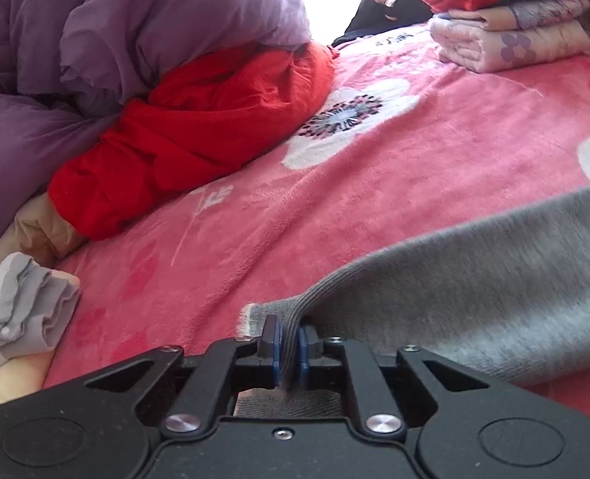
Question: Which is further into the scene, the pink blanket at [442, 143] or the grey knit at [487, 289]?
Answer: Looks like the pink blanket.

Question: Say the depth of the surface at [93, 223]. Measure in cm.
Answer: Depth: 35.4 centimeters.

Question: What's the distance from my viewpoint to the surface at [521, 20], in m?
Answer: Its depth is about 0.275 meters.

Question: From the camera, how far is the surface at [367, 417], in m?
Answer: Approximately 0.061 meters.

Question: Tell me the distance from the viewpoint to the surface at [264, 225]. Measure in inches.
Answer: About 9.9 inches from the camera.

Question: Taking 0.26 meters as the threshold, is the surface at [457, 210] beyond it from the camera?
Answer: No.

